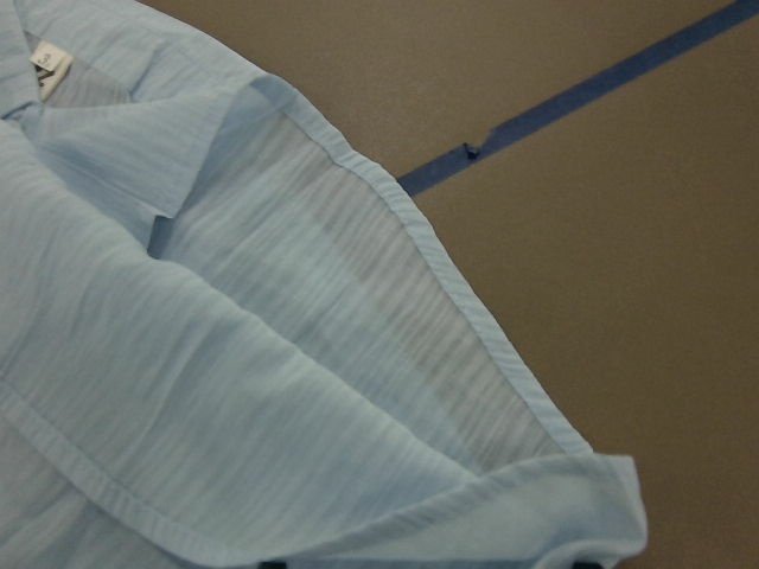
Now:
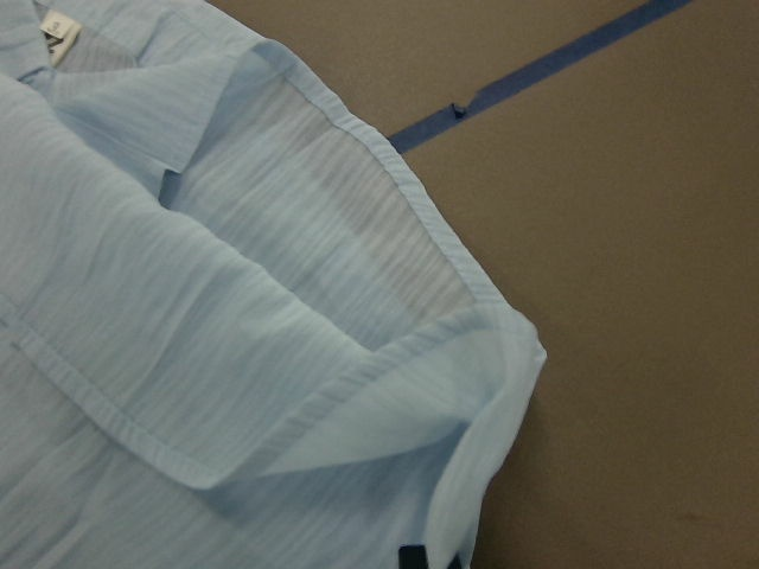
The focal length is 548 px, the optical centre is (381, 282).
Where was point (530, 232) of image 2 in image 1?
[551, 283]
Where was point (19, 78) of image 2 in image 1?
[4, 115]
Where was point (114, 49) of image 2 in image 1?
[106, 82]
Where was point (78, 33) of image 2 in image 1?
[70, 66]
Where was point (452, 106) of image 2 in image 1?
[464, 145]
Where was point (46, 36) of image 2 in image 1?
[37, 68]
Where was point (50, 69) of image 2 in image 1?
[39, 104]
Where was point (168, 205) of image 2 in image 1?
[158, 254]
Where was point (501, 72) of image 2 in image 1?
[515, 108]
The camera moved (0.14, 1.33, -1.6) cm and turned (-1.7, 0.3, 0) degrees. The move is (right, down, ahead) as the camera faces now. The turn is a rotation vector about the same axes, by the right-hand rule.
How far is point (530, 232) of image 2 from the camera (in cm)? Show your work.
Match in image 1: (551, 283)
Lens distortion: small
Without the rotation = (551, 283) rotated by (1.7, -0.3, 0) degrees = (548, 267)
Parallax in y = 267 - 232 = 35 px
Pixels from centre = 267 - 282 = -15 px
Depth = (focal length · move down - pixels from centre · move ahead) / parallax = (548 · 1.33 - (-15) · (-1.6)) / 35 = (728.84 - 24) / 35 = 704.84 / 35 = 20.1 cm
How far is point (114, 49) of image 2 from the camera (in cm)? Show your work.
Match in image 1: (106, 82)
Lens distortion: small
Without the rotation = (106, 82) rotated by (1.7, -0.3, 0) degrees = (99, 63)
Parallax in x = 99 - 114 = -15 px
Pixels from centre = 99 - 381 = -282 px
Depth = (focal length · move right - pixels from centre · move ahead) / parallax = (548 · 0.14 - (-282) · (-1.6)) / (-15) = (76.72 - 451.2) / (-15) = -374.48 / (-15) = 25.0 cm
